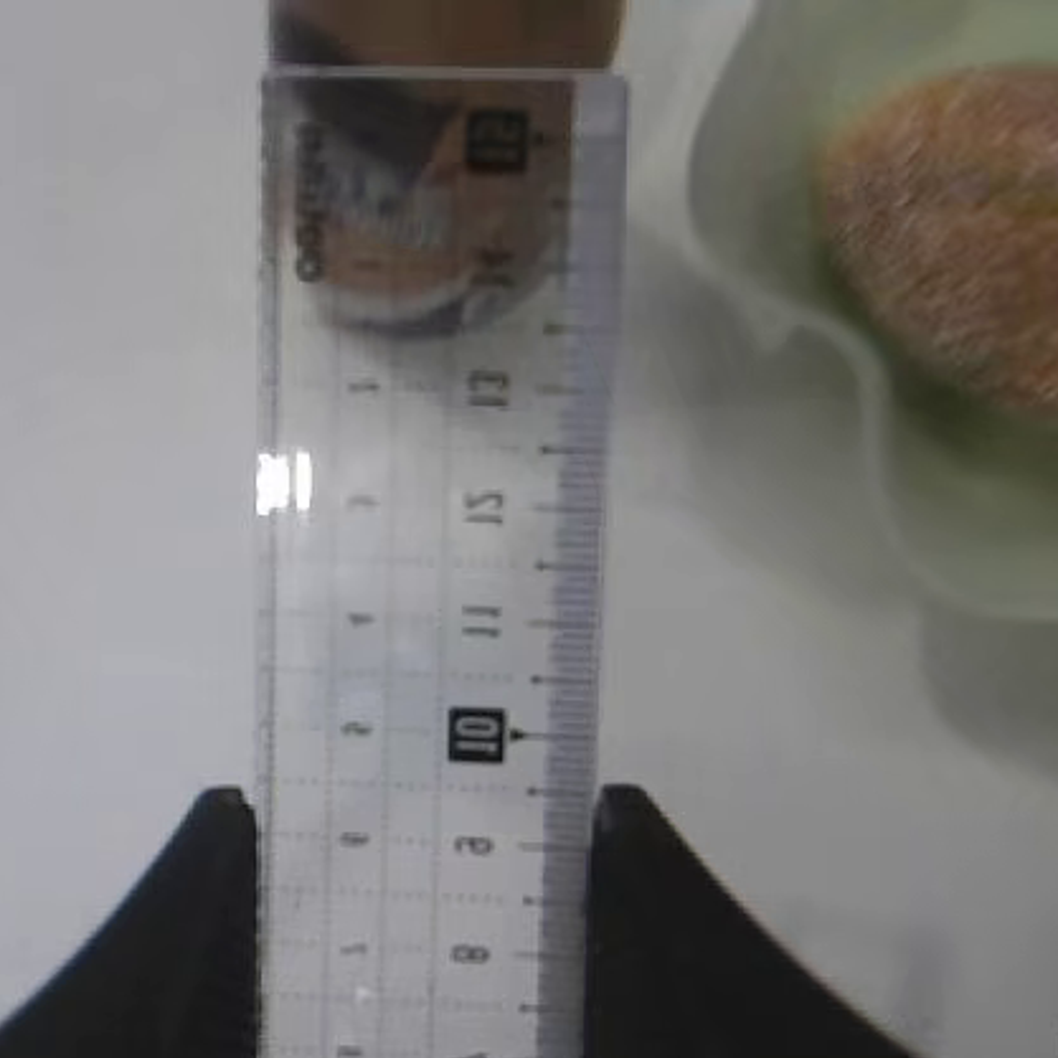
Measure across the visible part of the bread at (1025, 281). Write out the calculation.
Actual size ≈ 6.5 cm
Edge pixels: (1025, 67), (1025, 414)
Size in pixels = 414 − 67 = 347 px
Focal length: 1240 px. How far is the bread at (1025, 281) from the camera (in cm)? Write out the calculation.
Distance from the camera = focal length × actual size / size in pixels = 1240 × 6.5 / 347 = 23.2 cm
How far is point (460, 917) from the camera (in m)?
0.111
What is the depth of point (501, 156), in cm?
10.2
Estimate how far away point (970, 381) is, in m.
0.240
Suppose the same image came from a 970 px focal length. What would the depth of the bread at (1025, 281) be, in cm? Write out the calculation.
Distance from the camera = focal length × actual size / size in pixels = 970 × 6.5 / 347 = 18.2 cm
